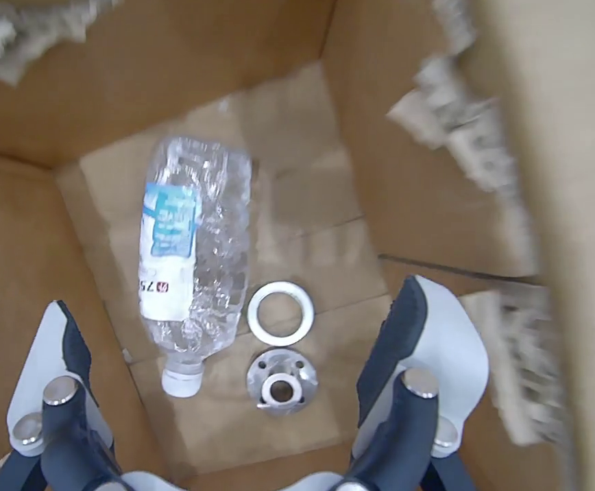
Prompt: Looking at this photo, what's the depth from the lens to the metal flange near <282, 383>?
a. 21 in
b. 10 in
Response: b. 10 in

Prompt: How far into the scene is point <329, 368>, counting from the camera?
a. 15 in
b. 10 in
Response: b. 10 in

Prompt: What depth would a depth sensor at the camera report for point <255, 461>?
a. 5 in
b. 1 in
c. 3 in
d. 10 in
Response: d. 10 in

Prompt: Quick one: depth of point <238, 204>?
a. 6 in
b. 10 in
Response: b. 10 in

